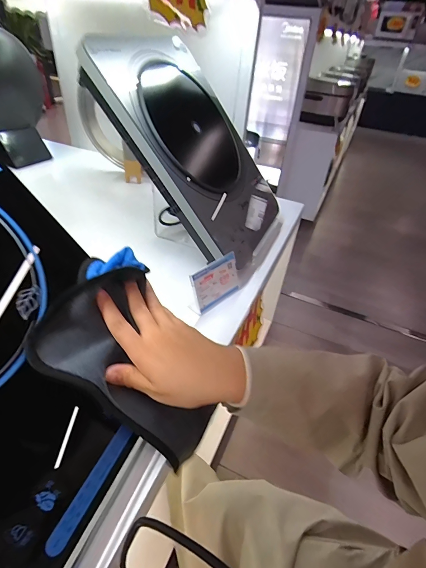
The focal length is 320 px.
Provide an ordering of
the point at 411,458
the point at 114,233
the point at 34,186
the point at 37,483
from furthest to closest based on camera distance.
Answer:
1. the point at 34,186
2. the point at 114,233
3. the point at 37,483
4. the point at 411,458

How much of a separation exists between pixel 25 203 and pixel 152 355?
207 millimetres

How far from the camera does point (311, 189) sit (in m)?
1.627

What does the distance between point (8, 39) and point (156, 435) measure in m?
1.000

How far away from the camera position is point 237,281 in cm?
54.3

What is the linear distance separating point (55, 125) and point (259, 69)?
0.906 m

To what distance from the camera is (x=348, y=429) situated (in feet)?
1.094

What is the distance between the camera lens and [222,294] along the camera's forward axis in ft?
1.698

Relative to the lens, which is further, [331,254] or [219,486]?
[331,254]

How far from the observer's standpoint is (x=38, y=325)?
28.5 centimetres

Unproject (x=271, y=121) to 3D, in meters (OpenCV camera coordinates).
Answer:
(0.274, -0.755, 1.474)

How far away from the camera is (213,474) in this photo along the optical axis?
0.688 meters

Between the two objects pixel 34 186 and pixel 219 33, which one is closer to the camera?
pixel 219 33

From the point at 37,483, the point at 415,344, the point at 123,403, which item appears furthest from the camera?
the point at 415,344

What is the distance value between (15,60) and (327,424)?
1074mm

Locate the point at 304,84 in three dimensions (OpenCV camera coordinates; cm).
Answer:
(38.8, -84.0, 133.7)

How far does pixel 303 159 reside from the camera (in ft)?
5.020

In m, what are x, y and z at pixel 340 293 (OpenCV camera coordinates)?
(0.566, 0.043, 1.405)

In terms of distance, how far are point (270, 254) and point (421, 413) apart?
1.347 ft

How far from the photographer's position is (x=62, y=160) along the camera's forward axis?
95.9 cm

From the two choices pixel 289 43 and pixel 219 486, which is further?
pixel 289 43

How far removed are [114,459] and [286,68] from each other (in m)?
1.578

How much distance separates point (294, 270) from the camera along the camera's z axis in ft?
4.936
